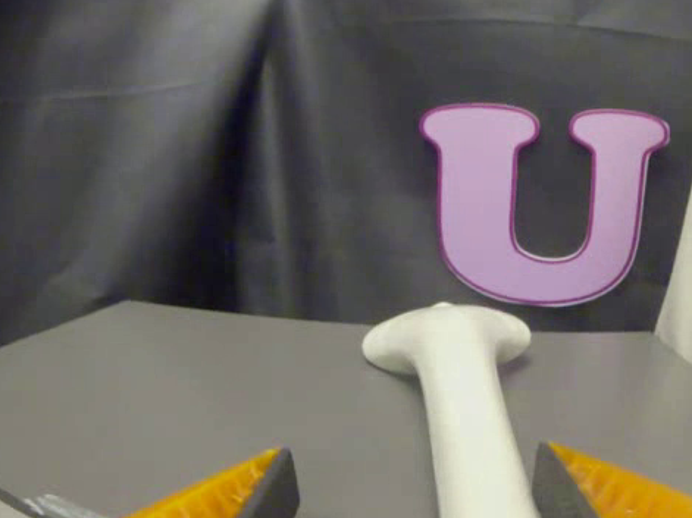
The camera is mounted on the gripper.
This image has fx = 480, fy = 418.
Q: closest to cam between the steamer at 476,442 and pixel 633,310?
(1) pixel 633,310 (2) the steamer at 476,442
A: (2) the steamer at 476,442
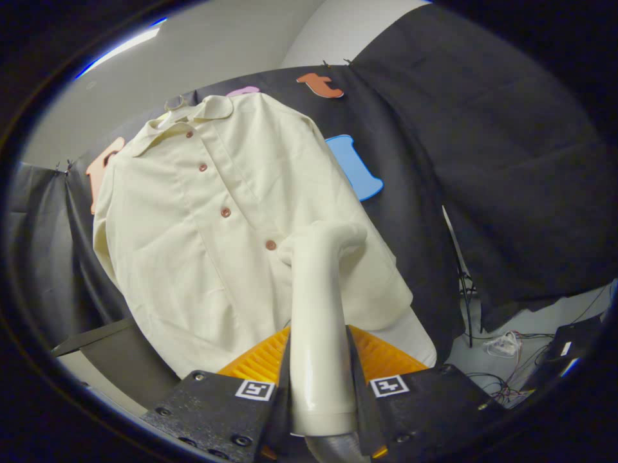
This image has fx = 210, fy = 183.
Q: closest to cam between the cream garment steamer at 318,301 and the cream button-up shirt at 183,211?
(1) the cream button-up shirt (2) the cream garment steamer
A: (2) the cream garment steamer
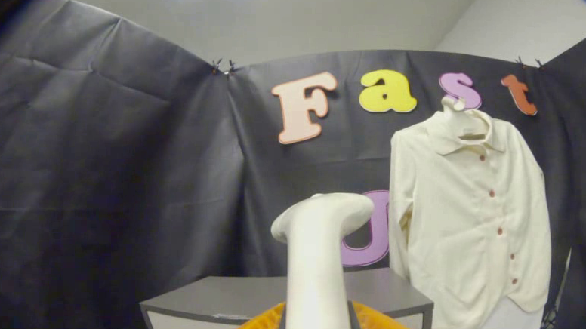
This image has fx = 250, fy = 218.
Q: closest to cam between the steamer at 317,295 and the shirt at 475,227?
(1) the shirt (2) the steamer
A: (2) the steamer
